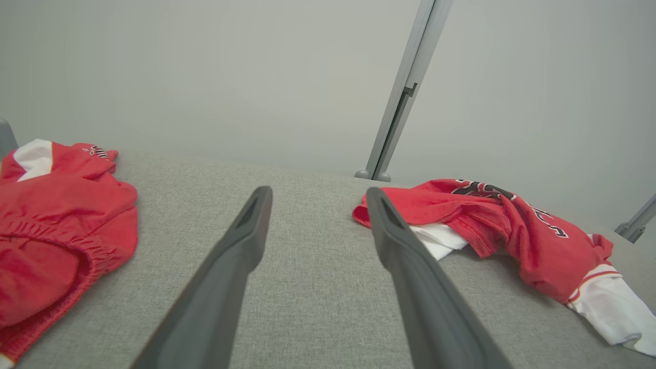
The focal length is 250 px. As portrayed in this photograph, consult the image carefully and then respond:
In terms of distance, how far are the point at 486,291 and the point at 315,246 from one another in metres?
0.180

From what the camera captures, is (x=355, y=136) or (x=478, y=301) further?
(x=355, y=136)

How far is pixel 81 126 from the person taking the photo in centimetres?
61.6

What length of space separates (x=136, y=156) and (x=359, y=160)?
522mm

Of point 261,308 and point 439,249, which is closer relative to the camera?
point 261,308

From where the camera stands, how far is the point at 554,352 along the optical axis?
8.26 inches

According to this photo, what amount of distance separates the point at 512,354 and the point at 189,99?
71.7 centimetres

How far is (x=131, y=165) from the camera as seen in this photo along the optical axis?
1.099 feet

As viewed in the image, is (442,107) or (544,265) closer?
(544,265)

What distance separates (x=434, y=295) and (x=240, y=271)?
53 mm

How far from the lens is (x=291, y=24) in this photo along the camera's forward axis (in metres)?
0.543

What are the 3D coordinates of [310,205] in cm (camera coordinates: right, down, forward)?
(-2.1, 3.5, 32.4)

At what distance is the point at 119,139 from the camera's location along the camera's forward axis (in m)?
0.641

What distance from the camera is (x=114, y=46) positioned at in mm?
535

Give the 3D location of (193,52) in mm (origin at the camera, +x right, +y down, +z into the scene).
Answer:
(-298, -281, 556)

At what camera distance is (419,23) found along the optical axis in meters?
0.563

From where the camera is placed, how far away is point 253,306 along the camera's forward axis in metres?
0.194

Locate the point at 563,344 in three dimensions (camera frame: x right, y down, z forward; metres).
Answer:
(0.217, 0.153, 0.218)

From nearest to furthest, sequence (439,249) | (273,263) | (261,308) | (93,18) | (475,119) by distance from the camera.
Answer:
(261,308), (273,263), (439,249), (93,18), (475,119)

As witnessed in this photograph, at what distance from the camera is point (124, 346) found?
15.5cm

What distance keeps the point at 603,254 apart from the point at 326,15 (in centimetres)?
61.0

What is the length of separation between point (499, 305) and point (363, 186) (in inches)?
8.87

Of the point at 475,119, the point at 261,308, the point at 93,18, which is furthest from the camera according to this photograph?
the point at 475,119
